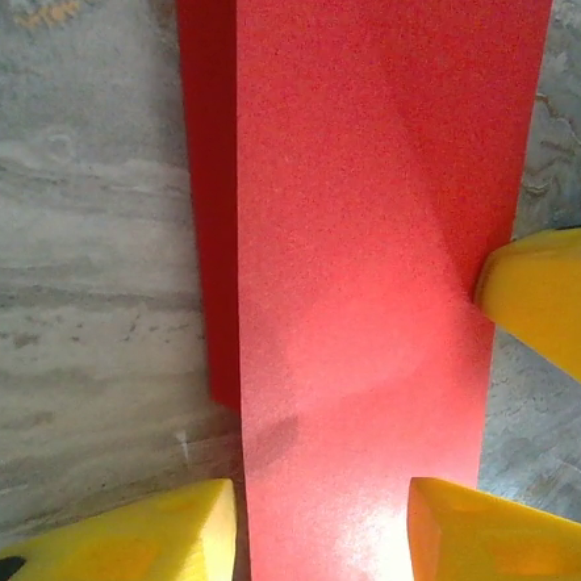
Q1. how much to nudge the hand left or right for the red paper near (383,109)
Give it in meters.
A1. 0.011 m right

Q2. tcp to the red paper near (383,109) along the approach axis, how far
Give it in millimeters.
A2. ~33 mm

